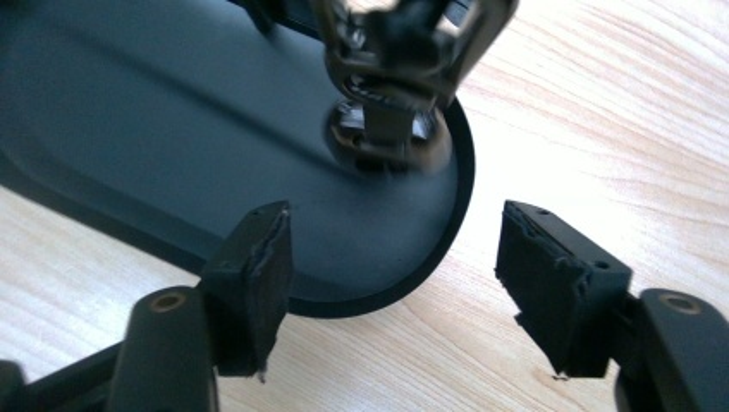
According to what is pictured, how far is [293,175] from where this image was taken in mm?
221

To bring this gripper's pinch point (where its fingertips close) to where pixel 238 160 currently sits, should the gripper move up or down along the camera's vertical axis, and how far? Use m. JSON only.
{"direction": "up", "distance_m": 0.033}

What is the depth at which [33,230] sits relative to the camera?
22.0 cm

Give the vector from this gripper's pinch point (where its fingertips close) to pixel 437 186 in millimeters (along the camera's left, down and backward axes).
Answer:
(-35, -18, -108)

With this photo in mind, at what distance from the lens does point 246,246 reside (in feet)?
0.26

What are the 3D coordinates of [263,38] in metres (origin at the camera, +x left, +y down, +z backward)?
(0.060, -0.101, -0.224)

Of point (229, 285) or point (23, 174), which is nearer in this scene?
point (229, 285)

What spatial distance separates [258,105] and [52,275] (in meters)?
0.16

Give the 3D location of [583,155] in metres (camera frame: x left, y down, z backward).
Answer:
(-0.131, -0.030, -0.222)

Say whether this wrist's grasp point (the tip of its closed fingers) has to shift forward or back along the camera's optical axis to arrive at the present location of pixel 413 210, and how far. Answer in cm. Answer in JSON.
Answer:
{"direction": "forward", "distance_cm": 10.8}

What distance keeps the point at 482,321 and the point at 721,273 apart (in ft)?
0.48

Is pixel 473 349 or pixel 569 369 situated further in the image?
pixel 473 349

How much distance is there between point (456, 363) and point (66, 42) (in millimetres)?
302

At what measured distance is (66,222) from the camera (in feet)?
0.72

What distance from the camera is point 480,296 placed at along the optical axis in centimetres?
21.9

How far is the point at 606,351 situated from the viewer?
0.07m

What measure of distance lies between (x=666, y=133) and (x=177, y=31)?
0.986 feet

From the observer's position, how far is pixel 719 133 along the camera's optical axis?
0.22 metres

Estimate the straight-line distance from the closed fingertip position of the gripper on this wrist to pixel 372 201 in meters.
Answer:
0.11

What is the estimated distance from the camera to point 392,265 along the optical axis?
21.9 centimetres

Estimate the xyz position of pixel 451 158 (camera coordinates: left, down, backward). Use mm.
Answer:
(-52, -28, -221)

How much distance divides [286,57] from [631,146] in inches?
8.42

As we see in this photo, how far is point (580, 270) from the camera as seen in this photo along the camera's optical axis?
0.237 ft

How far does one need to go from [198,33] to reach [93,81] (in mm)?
70

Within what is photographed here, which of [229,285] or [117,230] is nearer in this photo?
[229,285]
